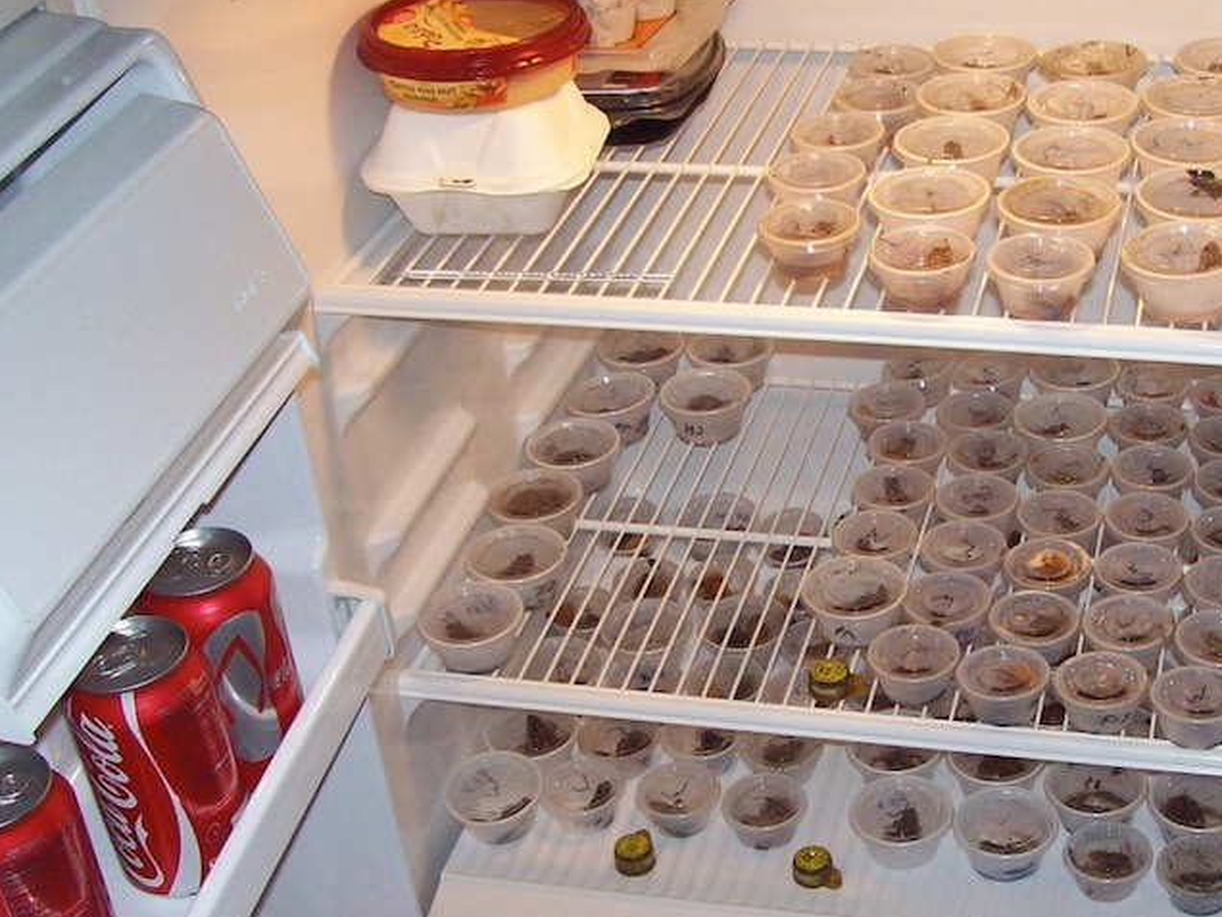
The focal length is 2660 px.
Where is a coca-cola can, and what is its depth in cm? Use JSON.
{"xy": [33, 906], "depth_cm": 106.9}
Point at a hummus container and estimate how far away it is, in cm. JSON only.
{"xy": [473, 45], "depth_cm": 132.1}
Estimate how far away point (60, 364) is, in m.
1.013
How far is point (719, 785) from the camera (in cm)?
155.4
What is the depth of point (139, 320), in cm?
104.8
